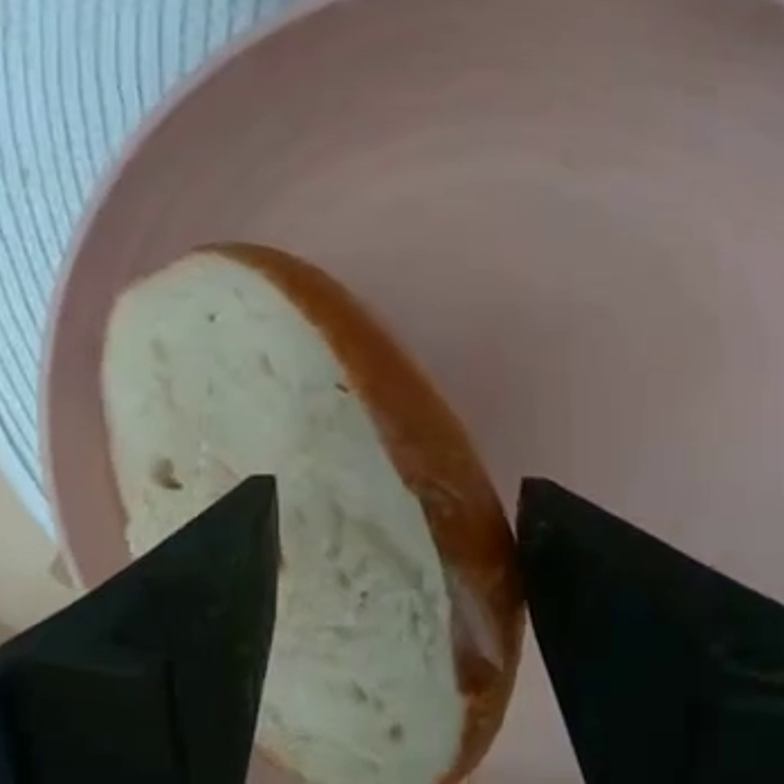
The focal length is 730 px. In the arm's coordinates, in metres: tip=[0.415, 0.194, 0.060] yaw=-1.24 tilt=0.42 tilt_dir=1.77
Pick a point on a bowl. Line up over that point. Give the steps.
Bowl: pixel (670, 205)
Spot straight below the gripper: (397, 508)
Offset right in the picture ~ 0.032 m
Offset up in the picture ~ 0.042 m
Picture right, in the arm's axes = (cos(yaw), sin(yaw)) = (cos(-1.24), sin(-1.24)) = (0.325, -0.946)
Picture up, in the arm's axes = (-sin(yaw), cos(yaw)) = (0.946, 0.325)
Move = offset right * picture right + offset up * picture up = 0.032 * (0.325, -0.946) + 0.042 * (0.946, 0.325) = (0.050, -0.017) m
Goal = tip + move = (0.415, 0.194) + (0.050, -0.017) = (0.465, 0.177) m
Length of the move = sqrt(0.050**2 + (-0.017)**2) = 0.053 m
Lined up before moving (within 0.02 m)? 0.053 >= 0.02, so no
